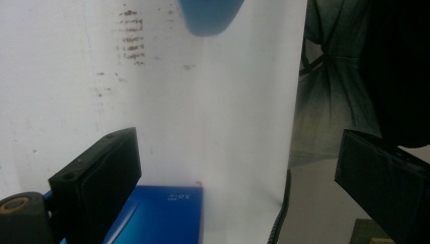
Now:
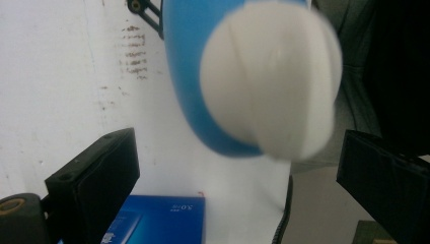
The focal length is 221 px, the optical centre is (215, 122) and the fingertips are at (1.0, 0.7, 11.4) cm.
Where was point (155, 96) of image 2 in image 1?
[153, 82]
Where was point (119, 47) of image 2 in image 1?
[116, 32]
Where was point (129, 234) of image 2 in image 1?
[122, 225]
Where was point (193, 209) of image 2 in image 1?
[190, 199]
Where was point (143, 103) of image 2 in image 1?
[140, 89]
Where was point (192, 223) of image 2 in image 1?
[189, 215]
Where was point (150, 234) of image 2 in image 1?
[146, 222]
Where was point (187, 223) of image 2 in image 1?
[184, 214]
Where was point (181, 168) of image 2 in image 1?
[178, 157]
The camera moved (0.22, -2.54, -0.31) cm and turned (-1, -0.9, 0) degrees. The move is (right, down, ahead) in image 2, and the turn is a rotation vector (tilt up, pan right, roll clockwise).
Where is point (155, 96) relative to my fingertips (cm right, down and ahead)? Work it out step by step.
In image 1: (153, 82)
Lens distortion: small
Corrected for the turn = (153, 82) rotated by (1, 0.9, 0) degrees = (157, 78)
Shift in y = 78 − 96 = -18 px
Pixels from centre = 78 − 122 = -44 px
Depth = (focal length × move down − pixels from centre × move ahead) ÷ shift = (221 × (-2.54) − (-44) × (-0.31)) ÷ (-18) = (-561.34 − 13.64) ÷ (-18) = -574.98 ÷ (-18) = 31.9 cm
Right of the camera = (x − centre x) × depth ÷ focal length = (155 − 215) × 31.9 ÷ 221 = -8.7 cm
Down from the camera = (y − centre y) × depth ÷ focal length = (96 − 122) × 31.9 ÷ 221 = -3.8 cm
Offset = (right, down, depth) − fingertips = (-8.7, -3.8, 31.9) − (1.0, 0.7, 11.4) = (-9.7, -4.5, 20.5) cm
Between the fingers? no
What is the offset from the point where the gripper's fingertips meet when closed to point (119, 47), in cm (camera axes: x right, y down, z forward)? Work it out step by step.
In image 1: (116, 32)
Lens distortion: small
Corrected for the turn = (116, 32) rotated by (1, 0.9, 0) degrees = (119, 28)
Shift in y = 28 − 47 = -19 px
Pixels from centre = 28 − 122 = -94 px
Depth = (focal length × move down − pixels from centre × move ahead) ÷ shift = (221 × (-2.54) − (-94) × (-0.31)) ÷ (-19) = (-561.34 − 29.14) ÷ (-19) = -590.48 ÷ (-19) = 31.1 cm
Right of the camera ≈ -13.7 cm
Down from the camera ≈ -10.6 cm
Offset = (right, down, depth) − fingertips = (-13.7, -10.6, 31.1) − (1.0, 0.7, 11.4) = (-14.7, -11.3, 19.7) cm
Between the fingers? no
